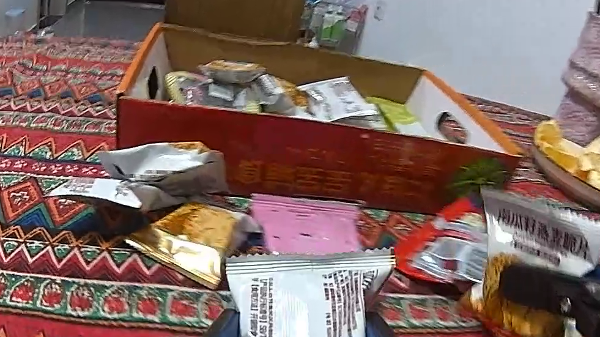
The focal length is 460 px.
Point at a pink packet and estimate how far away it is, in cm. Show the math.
Location: (293, 225)
Edge pixels: (260, 223), (356, 231)
Span in the image = sqrt((356 - 260)^2 + (231 - 223)^2) = 96 px
Physical span ≈ 6.3 cm
Distance = focal length * physical span / span in the image = 460 * 6.3 / 96 = 30.2 cm
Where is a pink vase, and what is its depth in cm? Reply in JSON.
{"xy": [599, 76], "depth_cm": 60.7}
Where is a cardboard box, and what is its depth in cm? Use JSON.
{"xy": [273, 153], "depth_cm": 31.5}
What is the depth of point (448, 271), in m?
0.285
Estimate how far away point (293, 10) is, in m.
1.152
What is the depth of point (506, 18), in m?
1.059
